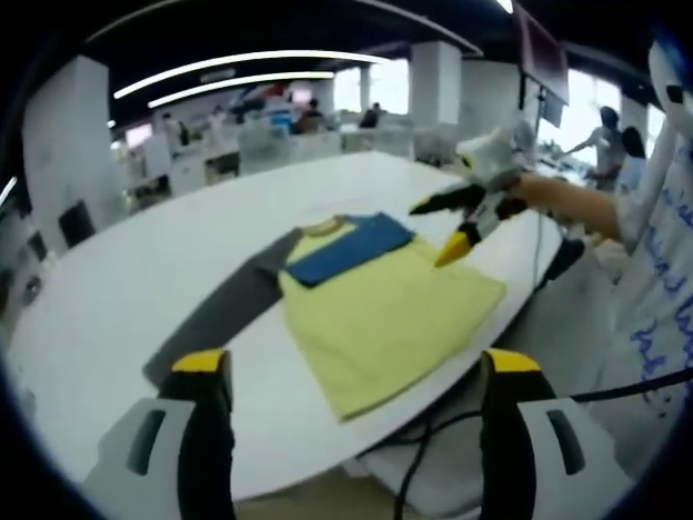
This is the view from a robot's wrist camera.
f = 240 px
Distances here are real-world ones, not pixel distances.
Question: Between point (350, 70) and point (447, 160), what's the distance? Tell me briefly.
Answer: Close to 179.7 inches.

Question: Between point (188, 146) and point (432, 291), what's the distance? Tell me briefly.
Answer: Close to 254.0 inches.

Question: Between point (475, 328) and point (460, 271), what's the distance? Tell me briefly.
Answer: Close to 5.6 inches.

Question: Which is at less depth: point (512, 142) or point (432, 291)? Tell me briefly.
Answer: It looks like point (512, 142) is nearer.

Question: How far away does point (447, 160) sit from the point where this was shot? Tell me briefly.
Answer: The depth is 127.6 inches.

